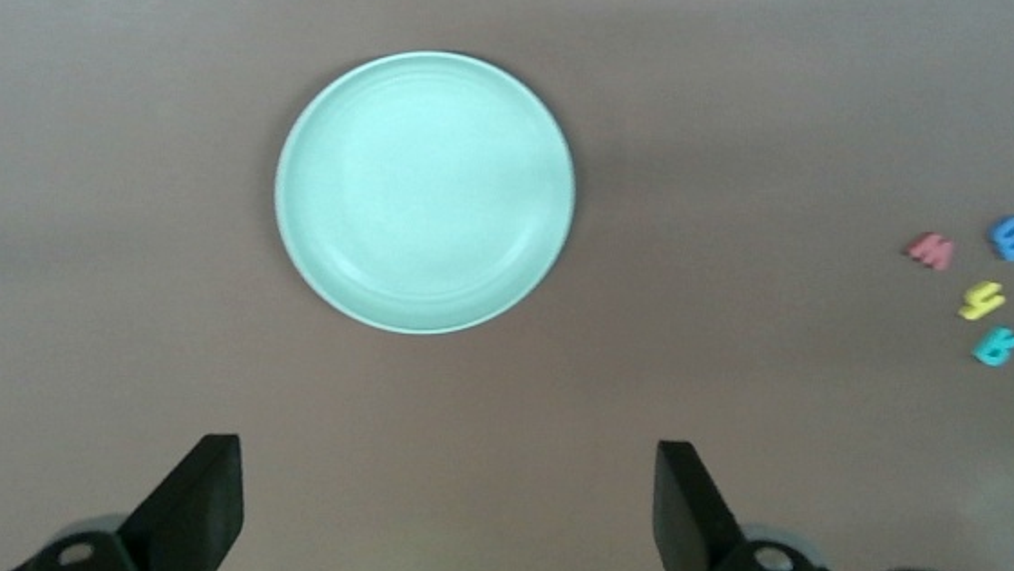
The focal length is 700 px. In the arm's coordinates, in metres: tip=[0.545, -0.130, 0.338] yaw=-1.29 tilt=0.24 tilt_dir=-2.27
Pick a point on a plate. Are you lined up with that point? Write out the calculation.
Plate: pixel (426, 171)
Spot straight below the gripper: (413, 164)
Gap right in the picture: about 0.009 m
Gap up in the picture: about -0.005 m
Picture right, in the arm's axes = (cos(yaw), sin(yaw)) = (cos(-1.29), sin(-1.29)) = (0.277, -0.961)
Picture up, in the arm's axes = (-sin(yaw), cos(yaw)) = (0.961, 0.277)
Move = gap right * picture right + gap up * picture up = 0.009 * (0.277, -0.961) + (-0.005) * (0.961, 0.277) = (-0.002, -0.010) m
Target = tip + move = (0.545, -0.130) + (-0.002, -0.010) = (0.543, -0.140) m
Distance to move = sqrt((-0.002)^2 + (-0.010)^2) = 0.010 m
Lined up (within 0.02 m)? 0.010 < 0.02, so yes
